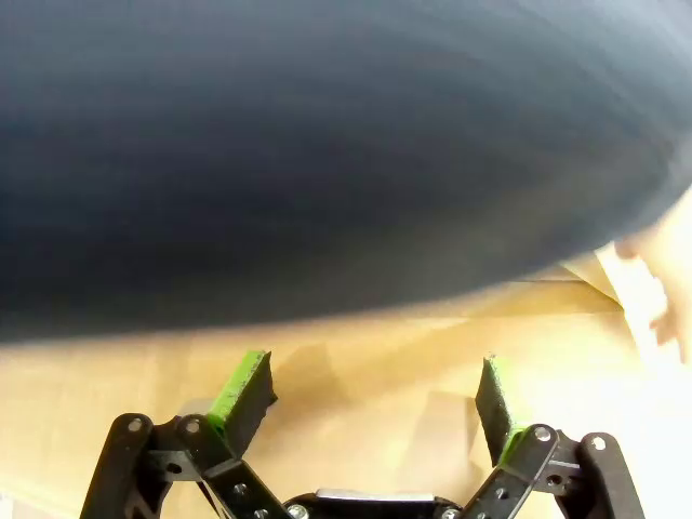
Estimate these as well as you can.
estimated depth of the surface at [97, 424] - 21.5 centimetres
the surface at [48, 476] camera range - 18.3 centimetres
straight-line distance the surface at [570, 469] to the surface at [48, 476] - 29.6 centimetres
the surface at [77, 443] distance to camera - 20.4 centimetres
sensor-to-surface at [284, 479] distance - 20.7 centimetres
